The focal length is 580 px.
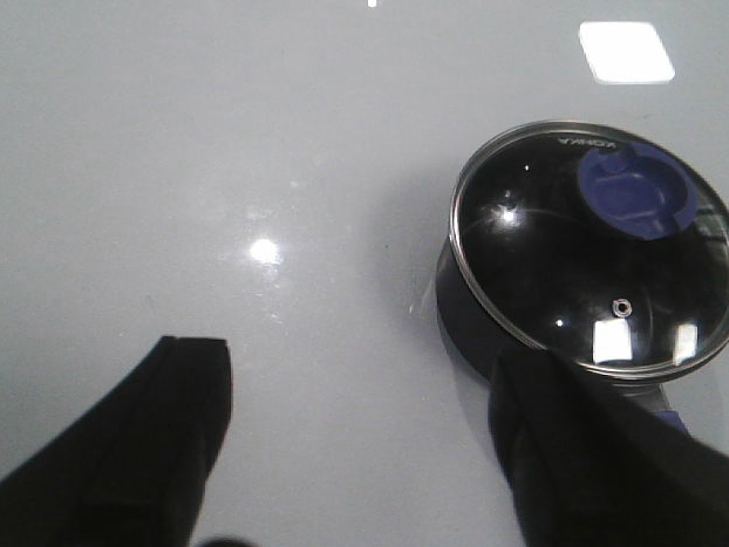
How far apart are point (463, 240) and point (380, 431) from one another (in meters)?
0.13

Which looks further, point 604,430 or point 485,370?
point 485,370

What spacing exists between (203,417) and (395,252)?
337mm

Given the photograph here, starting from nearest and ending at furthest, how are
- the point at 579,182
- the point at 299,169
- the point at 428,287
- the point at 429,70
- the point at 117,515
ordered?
the point at 117,515
the point at 579,182
the point at 428,287
the point at 299,169
the point at 429,70

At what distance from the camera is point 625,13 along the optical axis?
58.2 cm

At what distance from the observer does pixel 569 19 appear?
0.57 metres

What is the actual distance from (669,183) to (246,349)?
271 millimetres

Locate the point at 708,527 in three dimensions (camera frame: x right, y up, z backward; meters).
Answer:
(0.041, -0.030, -0.071)

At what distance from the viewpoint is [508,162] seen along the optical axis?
0.36 meters

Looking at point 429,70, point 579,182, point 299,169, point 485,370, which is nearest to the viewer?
point 579,182

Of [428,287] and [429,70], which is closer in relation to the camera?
[428,287]

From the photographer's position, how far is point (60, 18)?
20.05 inches

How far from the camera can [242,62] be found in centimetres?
50.4

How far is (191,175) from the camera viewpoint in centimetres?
44.6

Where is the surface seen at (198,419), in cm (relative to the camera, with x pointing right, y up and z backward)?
(-2.8, -2.4, -9.8)

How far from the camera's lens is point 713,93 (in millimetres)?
536

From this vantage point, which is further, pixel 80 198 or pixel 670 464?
pixel 80 198

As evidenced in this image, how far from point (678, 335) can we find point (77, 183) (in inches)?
16.27

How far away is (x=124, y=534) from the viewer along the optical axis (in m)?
0.08

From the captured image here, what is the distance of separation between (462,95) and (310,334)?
261mm

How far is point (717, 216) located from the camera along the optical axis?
0.35 metres

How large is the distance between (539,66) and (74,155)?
0.41 metres

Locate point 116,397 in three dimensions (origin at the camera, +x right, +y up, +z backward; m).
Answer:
(-0.040, -0.020, -0.095)
